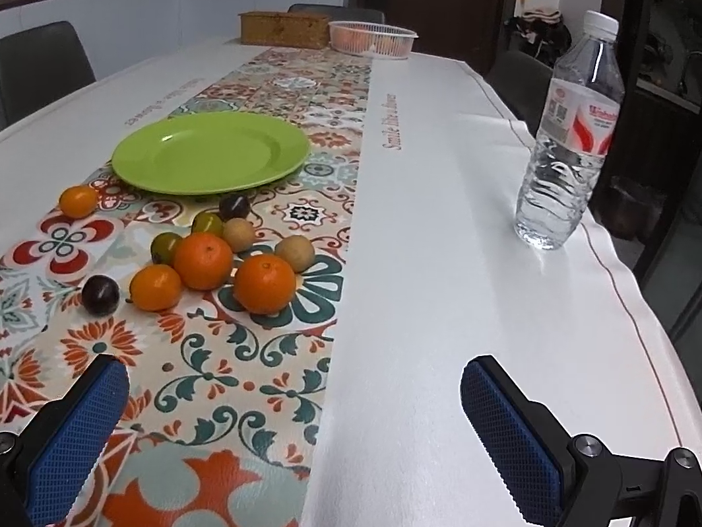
The wicker box at pixel <261, 27> and the dark fruit at pixel <99, 295>: which is further from the camera?
=> wicker box
Let's figure out how wide the orange at pixel <202, 259> is. (Unit: cm)
=> 3.9
Kindly provide the distance between the green plate at pixel <202, 152> and the dark fruit at pixel <99, 295>. (Unit: cm)
=> 25.0
The green plate is how far from the camera? (Unit: cm)
=> 45.7
